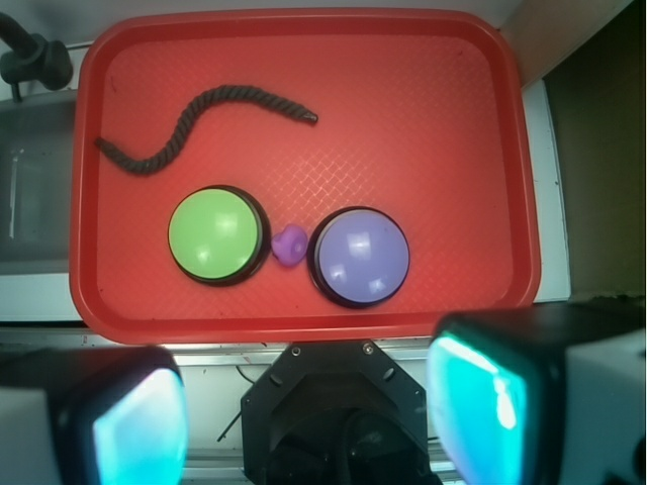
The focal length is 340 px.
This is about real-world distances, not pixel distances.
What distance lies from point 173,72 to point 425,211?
0.27 meters

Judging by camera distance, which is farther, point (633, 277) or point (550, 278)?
point (550, 278)

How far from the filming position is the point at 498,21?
302 mm

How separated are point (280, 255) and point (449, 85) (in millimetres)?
228

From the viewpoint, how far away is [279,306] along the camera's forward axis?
0.29m

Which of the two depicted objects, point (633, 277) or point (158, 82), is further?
point (158, 82)

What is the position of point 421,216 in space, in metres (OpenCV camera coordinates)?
(0.102, -0.028, 0.298)

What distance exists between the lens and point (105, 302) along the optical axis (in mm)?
284

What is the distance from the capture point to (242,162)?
0.30 metres

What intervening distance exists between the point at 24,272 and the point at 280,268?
24.7cm

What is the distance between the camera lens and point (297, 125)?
301 millimetres

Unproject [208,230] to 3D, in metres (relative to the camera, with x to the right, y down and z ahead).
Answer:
(-0.077, -0.013, 0.260)

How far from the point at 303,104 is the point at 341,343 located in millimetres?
214

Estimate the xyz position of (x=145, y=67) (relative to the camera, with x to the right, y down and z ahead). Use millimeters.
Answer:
(-152, -170, 301)

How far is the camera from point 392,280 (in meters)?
0.26

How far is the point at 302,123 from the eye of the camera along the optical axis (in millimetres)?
302

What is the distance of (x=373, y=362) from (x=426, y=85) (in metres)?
0.26

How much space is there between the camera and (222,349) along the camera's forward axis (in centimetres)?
28.5

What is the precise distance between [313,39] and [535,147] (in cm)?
23.8

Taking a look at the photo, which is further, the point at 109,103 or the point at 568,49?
the point at 109,103

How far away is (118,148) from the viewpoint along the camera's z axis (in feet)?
0.96
